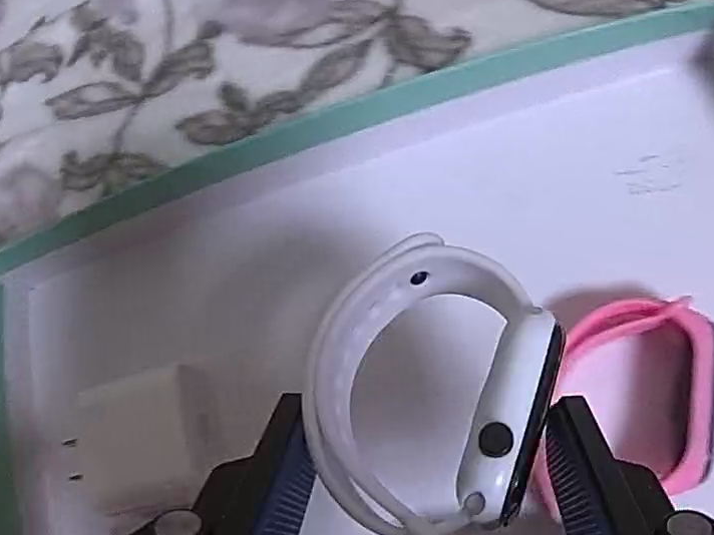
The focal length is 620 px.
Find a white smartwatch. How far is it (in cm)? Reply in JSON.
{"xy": [422, 266], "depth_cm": 12.3}
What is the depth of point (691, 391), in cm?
14.6
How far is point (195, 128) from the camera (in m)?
0.227
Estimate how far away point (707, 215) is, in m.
0.181
